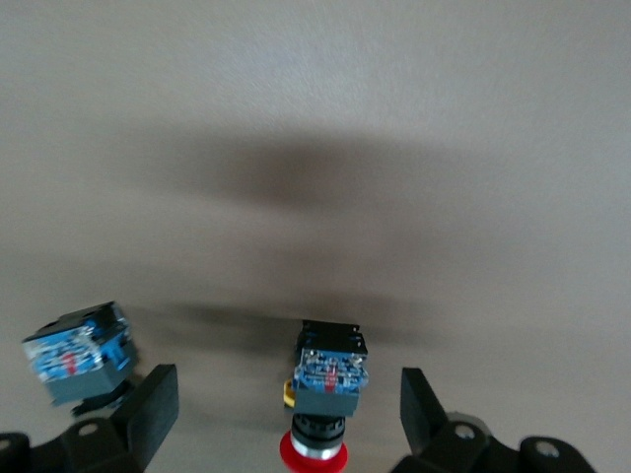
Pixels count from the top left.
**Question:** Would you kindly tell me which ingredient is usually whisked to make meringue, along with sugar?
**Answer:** Egg whites

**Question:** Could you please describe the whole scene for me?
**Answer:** Two small electrical parts with blue, see-through bodies lie on a plain, pale surface, and the middle one has a round red cap. Black gripper fingers reach in from the bottom left and bottom right, with the left one partly covering the part on that side. Soft, blurry shadows fall across the middle of the surface.

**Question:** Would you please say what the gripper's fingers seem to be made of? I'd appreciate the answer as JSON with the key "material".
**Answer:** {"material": "probably plastic, with metal screws"}

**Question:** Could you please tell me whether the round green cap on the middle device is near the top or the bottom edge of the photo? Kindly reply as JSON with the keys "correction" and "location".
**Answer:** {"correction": "The round cap is red, not green.", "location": "near the bottom edge"}

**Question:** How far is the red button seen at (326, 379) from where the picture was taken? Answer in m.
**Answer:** 0.187 metres

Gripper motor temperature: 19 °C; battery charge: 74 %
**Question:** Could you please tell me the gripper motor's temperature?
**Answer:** 19 °C

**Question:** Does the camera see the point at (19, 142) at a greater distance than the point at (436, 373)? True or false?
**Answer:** false

